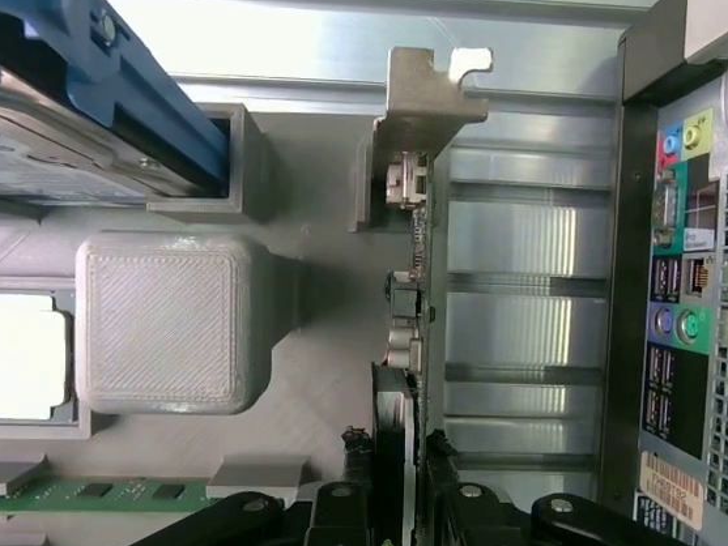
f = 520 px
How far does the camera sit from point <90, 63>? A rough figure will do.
0.09 metres
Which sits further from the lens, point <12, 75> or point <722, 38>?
point <722, 38>
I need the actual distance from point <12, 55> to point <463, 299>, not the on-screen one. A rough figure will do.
0.18 metres
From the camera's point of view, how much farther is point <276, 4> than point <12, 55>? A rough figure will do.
0.15 metres
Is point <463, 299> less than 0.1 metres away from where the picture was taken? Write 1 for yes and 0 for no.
0
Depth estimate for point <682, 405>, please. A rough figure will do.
0.18 metres
